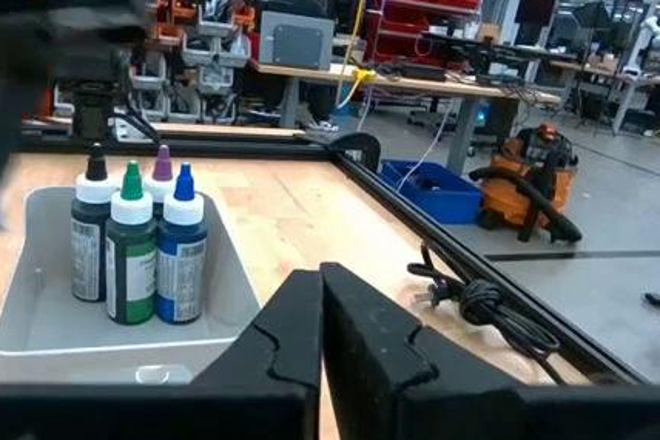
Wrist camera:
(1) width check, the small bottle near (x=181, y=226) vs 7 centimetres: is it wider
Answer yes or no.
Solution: No
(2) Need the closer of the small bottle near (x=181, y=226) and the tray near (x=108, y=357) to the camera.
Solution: tray
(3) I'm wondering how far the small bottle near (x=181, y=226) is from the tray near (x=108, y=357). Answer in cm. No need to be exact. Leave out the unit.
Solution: 12
